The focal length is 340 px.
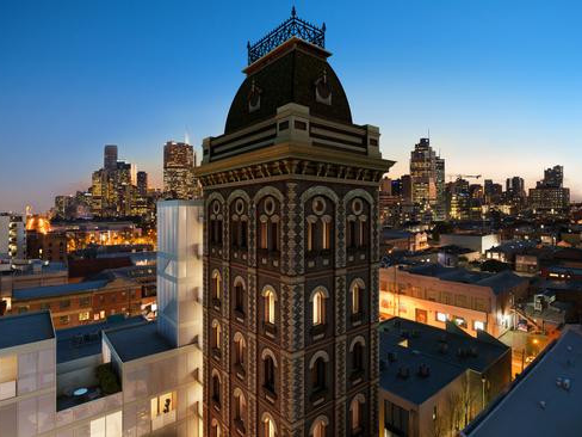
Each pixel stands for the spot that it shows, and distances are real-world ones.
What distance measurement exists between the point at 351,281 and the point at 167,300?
17.3 meters

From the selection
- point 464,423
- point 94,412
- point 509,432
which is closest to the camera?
point 509,432

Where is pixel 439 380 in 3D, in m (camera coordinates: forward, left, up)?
(29.81, -13.16, -14.28)

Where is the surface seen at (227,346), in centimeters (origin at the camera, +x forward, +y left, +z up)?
(2428, 456, -916)

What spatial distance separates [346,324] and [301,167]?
34.0ft

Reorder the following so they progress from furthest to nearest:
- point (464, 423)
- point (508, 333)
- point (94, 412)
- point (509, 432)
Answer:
point (508, 333) → point (464, 423) → point (94, 412) → point (509, 432)

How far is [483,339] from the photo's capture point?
40.9m

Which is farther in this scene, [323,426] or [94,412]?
[94,412]

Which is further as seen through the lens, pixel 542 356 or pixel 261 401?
pixel 542 356

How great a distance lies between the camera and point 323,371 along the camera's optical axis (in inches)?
821

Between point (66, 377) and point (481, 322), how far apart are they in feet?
193

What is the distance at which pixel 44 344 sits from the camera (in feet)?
73.6

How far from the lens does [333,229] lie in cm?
2083

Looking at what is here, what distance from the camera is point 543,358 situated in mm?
26298

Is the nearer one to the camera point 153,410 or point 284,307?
point 284,307

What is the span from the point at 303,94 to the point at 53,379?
24.9 meters

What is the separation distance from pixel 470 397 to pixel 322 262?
22.7 m

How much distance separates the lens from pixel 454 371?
3107 centimetres

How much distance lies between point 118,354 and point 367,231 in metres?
21.7

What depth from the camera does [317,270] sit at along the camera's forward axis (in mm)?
20065

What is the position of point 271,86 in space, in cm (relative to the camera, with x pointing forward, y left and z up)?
(2232, 129, 872)

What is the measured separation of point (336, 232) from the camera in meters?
20.9

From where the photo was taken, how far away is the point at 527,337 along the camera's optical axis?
4887cm
